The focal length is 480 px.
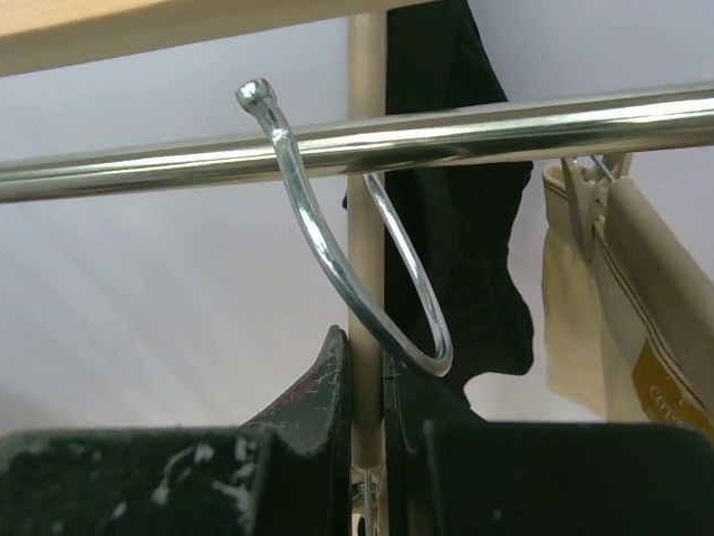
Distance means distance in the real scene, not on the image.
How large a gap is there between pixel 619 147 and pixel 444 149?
30 millimetres

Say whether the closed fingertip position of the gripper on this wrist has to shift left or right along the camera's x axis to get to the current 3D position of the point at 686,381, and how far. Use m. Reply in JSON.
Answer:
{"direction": "right", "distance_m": 0.100}

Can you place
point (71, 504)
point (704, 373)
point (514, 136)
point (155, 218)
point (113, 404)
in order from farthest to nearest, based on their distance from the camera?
1. point (113, 404)
2. point (155, 218)
3. point (704, 373)
4. point (514, 136)
5. point (71, 504)

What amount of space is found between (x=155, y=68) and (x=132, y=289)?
0.234 meters

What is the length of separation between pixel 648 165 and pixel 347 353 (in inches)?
11.93

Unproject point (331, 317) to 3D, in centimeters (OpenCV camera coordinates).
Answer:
(-2.3, 4.8, 47.3)

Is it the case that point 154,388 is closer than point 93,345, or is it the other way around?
point 93,345

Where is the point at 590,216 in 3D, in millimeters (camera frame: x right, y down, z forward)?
(111, -25, 221)

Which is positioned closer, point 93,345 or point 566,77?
point 566,77

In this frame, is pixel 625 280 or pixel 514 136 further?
pixel 625 280

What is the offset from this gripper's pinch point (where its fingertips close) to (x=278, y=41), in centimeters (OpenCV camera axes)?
(-5.6, -16.4, 16.0)

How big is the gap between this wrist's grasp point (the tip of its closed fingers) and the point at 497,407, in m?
0.440

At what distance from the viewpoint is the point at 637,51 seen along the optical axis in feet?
0.902

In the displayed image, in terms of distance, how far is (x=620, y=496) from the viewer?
3.0 cm

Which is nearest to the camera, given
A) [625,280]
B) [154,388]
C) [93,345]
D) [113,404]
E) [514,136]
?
[514,136]

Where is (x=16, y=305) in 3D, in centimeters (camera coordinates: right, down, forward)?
(-35.6, 3.9, 52.6)

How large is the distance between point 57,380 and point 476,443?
720 millimetres

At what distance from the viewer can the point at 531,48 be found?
283 millimetres

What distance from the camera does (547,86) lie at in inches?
11.76

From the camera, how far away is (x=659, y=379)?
16.7cm

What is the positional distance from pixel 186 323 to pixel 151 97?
0.807 feet

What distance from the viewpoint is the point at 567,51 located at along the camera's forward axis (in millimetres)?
281

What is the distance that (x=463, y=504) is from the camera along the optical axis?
3.1 cm

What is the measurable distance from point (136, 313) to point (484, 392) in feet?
1.239

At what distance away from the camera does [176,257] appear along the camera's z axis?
0.444 meters

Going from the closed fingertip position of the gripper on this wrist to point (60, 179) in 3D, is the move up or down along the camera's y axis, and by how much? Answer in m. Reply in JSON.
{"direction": "up", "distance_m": 0.042}

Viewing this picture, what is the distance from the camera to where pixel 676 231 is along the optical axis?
0.354 metres
